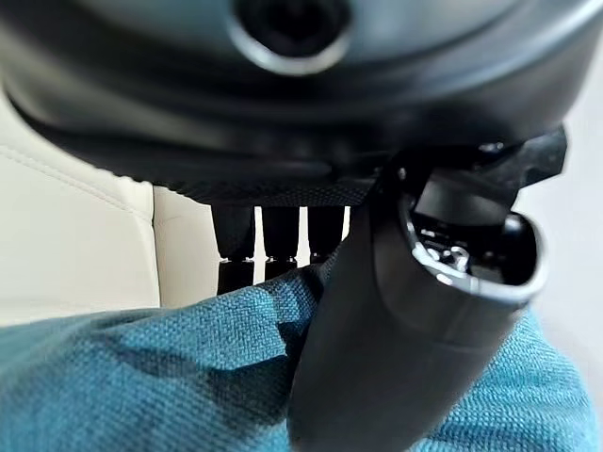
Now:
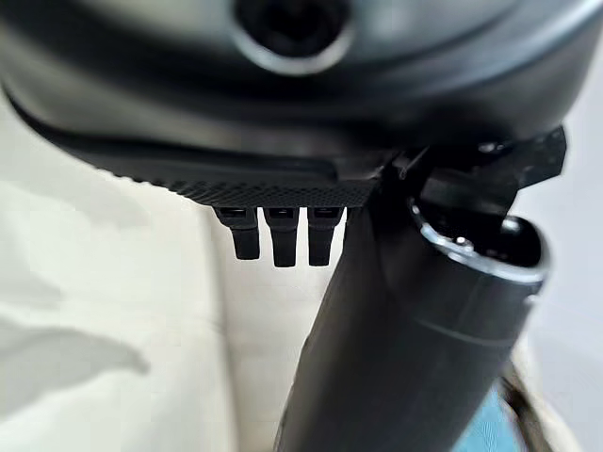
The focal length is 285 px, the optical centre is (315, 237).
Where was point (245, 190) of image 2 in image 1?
on the gripper
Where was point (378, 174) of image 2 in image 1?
on the gripper
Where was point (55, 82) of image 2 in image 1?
on the gripper
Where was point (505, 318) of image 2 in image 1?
on the gripper
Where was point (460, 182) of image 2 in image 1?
on the gripper
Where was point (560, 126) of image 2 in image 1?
on the gripper
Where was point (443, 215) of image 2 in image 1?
moved
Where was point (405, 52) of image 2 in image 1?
on the gripper
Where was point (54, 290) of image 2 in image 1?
out of view
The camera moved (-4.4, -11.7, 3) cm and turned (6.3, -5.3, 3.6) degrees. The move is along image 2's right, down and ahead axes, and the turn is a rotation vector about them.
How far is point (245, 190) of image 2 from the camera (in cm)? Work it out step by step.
In image 1: it moves with the camera, so can't triangulate
Depth by eye ≈ 7.8 cm
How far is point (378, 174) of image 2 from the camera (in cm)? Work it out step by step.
In image 1: it moves with the camera, so can't triangulate
Depth by eye ≈ 7.0 cm
